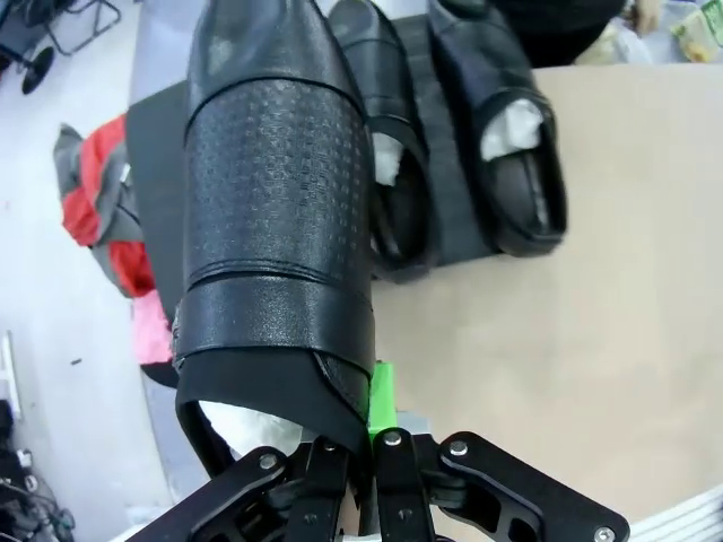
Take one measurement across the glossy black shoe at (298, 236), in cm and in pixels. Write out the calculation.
True span: about 6.1 cm
Edges: (184, 238), (369, 235)
Span in pixels = sqrt((369 - 184)^2 + (238 - 235)^2) = 185 px
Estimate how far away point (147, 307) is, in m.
1.013
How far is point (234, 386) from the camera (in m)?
0.102
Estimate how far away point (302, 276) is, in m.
0.116
